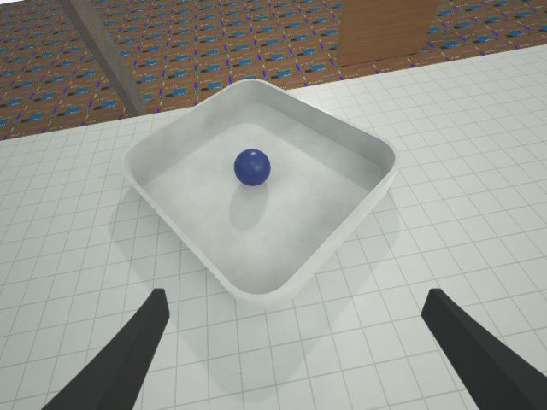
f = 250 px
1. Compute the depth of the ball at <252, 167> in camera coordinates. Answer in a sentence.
The depth of the ball at <252, 167> is 276 millimetres.
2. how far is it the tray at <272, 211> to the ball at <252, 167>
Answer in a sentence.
Measured in 3D, the distance from the tray at <272, 211> to the ball at <252, 167> is 53 millimetres.
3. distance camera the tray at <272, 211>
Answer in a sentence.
In this image, the depth of the tray at <272, 211> is roughly 287 millimetres.
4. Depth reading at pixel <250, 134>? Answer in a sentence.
From where the picture was taken, pixel <250, 134> is about 362 millimetres away.
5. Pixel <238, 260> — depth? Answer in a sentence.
Looking through the camera, pixel <238, 260> is about 257 millimetres away.
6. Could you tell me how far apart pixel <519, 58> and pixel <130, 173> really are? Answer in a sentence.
From pixel <519, 58> to pixel <130, 173> it is 625 millimetres.
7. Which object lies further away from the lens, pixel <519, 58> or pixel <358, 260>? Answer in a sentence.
Comparing pixel <358, 260> and pixel <519, 58>, the more distant object is pixel <519, 58>.
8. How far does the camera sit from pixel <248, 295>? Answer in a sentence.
Pixel <248, 295> sits 201 millimetres from the camera.
